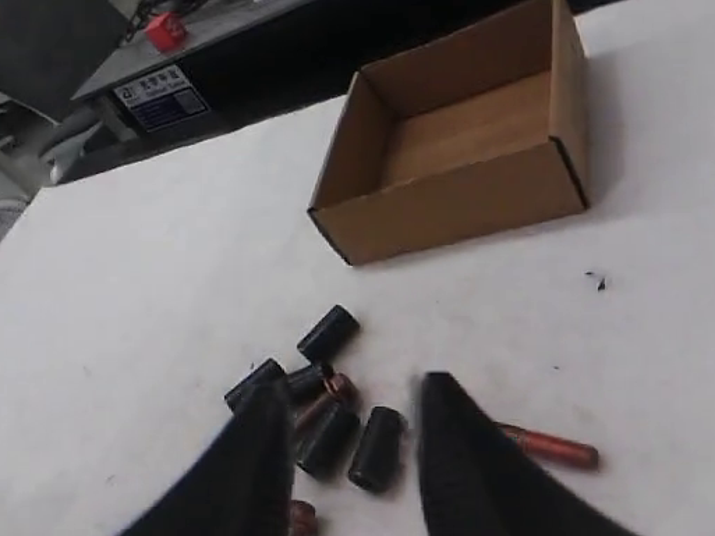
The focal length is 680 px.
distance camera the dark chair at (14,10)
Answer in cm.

147.2 cm.

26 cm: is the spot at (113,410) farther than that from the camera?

Yes.

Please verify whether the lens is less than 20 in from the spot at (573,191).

Yes.

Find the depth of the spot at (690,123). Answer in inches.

13.6 in.

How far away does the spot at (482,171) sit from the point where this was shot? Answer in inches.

13.1 in.

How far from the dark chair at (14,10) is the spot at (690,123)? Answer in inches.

60.1 in.

